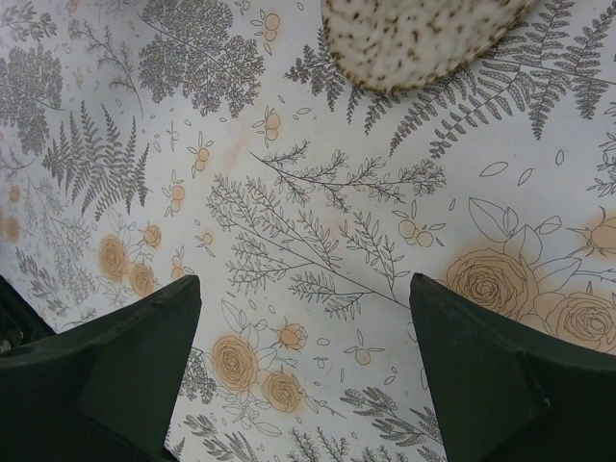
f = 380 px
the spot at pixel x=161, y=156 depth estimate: 284 millimetres.
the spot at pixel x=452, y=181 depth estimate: 185 millimetres.
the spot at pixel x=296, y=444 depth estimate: 241 millimetres.
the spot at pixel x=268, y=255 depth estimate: 242 millimetres.
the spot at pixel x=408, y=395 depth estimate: 203 millimetres.
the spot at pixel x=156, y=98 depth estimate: 283 millimetres.
